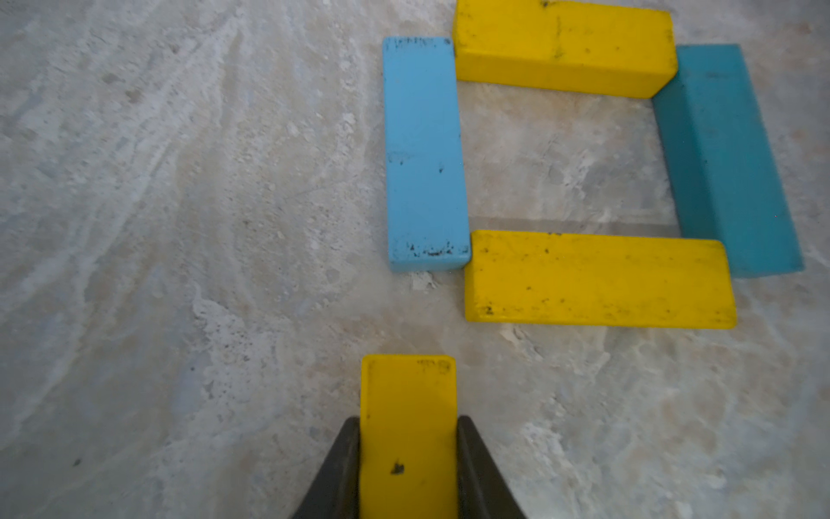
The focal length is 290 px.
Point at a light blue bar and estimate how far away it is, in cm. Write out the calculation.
Location: (424, 153)
Edges: (423, 37), (430, 270)
Size in the image = sqrt((430 - 423)^2 + (270 - 37)^2) = 233 px
Physical size ≈ 8.7 cm
Distance from the camera = focal length * physical size / size in the image = 290 * 8.7 / 233 = 10.8 cm
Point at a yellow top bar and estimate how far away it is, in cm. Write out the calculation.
Location: (563, 45)
Edges: (452, 34), (676, 57)
Size in the image = sqrt((676 - 452)^2 + (57 - 34)^2) = 225 px
Physical size ≈ 9.2 cm
Distance from the camera = focal length * physical size / size in the image = 290 * 9.2 / 225 = 11.9 cm
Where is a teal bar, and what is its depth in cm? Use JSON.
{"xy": [727, 157], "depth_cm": 11.1}
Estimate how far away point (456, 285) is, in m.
0.112
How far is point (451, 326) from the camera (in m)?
0.109
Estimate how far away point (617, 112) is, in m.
0.130
